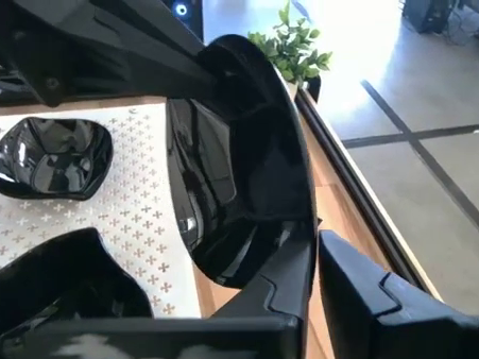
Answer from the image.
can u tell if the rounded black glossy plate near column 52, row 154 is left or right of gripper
Left.
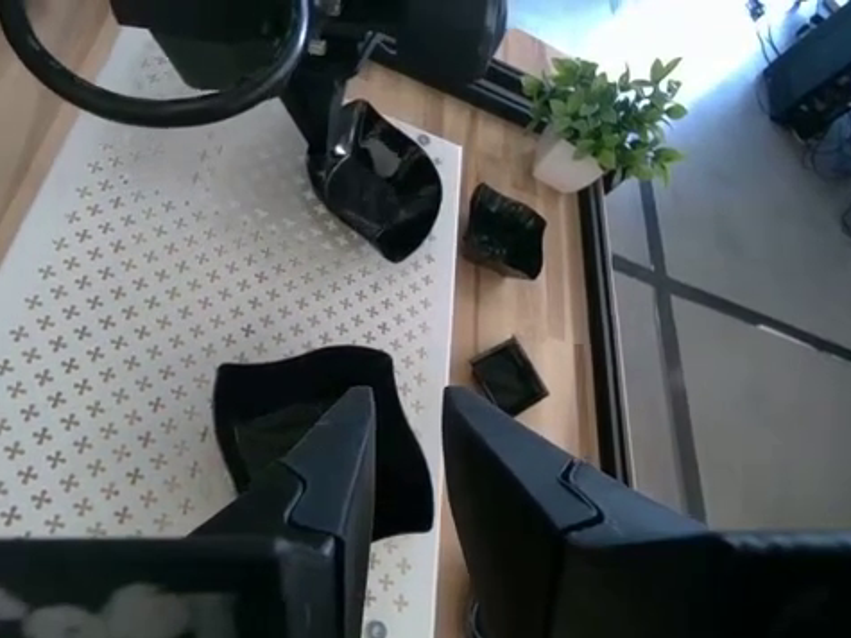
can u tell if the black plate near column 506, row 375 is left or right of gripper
Right.
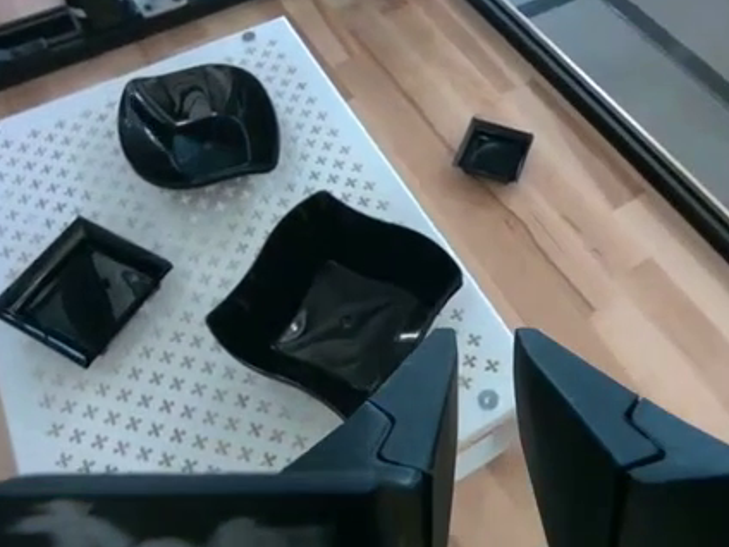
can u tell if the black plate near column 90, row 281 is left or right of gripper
Left.
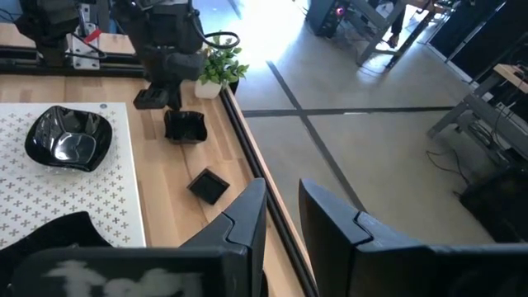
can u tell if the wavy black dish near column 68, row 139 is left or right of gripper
Left.
